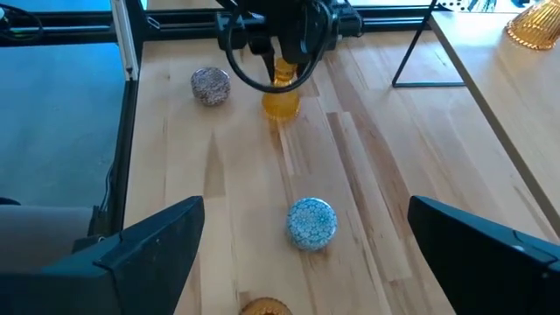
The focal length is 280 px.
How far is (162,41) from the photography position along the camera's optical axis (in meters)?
0.562

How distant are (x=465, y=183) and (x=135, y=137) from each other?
529 millimetres

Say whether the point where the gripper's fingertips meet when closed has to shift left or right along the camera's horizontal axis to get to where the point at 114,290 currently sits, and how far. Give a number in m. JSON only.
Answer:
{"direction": "left", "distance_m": 0.046}

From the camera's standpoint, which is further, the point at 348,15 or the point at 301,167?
the point at 301,167

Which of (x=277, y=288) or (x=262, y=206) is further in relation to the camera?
(x=262, y=206)

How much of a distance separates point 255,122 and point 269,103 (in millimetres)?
41

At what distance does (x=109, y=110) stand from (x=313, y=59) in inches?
59.67

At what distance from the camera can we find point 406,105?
52.8cm

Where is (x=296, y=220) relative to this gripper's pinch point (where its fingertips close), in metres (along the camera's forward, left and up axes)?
(0.242, -0.002, -0.059)

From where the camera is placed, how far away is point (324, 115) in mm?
497

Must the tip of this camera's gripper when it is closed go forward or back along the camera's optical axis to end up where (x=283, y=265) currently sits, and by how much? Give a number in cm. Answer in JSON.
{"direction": "forward", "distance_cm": 25.2}

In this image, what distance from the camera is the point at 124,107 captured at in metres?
0.470

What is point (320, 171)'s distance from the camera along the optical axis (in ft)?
1.436

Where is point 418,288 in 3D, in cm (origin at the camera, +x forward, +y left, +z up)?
(36.0, -17.0, -16.8)

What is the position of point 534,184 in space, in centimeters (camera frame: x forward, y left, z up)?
(28.5, -25.3, -2.8)

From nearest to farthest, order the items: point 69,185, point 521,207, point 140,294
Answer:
point 140,294
point 521,207
point 69,185

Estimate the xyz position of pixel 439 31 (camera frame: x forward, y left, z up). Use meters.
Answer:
(0.414, -0.227, 0.185)

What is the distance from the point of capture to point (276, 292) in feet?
1.126

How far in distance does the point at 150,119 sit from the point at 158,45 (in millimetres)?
187

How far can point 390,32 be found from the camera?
0.645m

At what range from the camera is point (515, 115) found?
0.329 m

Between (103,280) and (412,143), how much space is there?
1.636 ft

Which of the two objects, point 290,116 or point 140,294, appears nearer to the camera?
point 140,294

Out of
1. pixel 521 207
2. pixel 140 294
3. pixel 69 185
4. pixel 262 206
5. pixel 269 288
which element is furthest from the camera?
pixel 69 185

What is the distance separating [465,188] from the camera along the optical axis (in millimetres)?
444

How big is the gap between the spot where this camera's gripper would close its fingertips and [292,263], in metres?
0.279

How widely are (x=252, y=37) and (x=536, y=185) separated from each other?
1.132 ft
